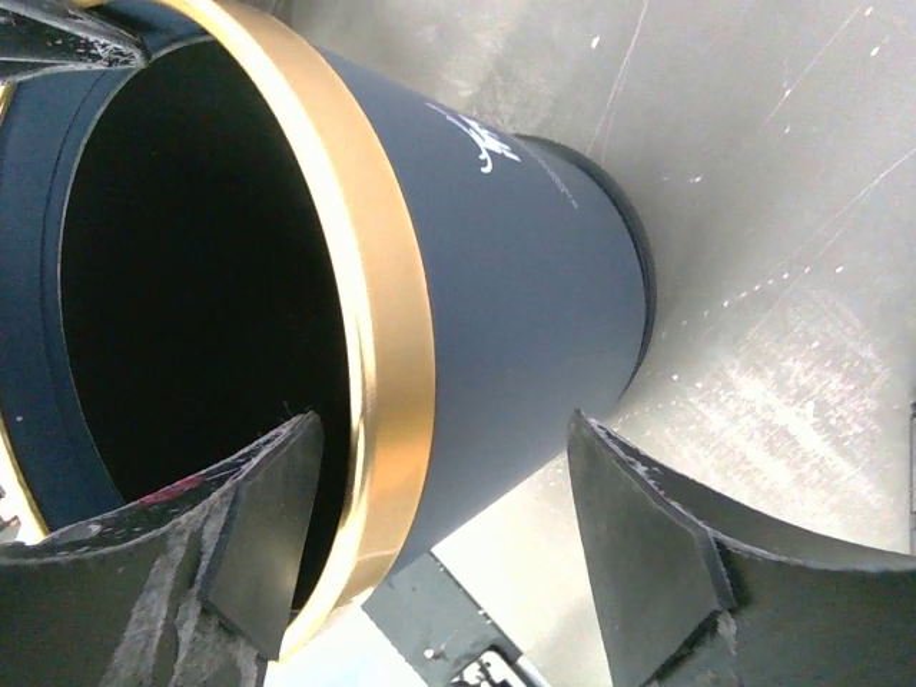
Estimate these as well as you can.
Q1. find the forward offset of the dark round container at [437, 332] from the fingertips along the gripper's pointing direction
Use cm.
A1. Roughly 1.6 centimeters ahead of the tips.

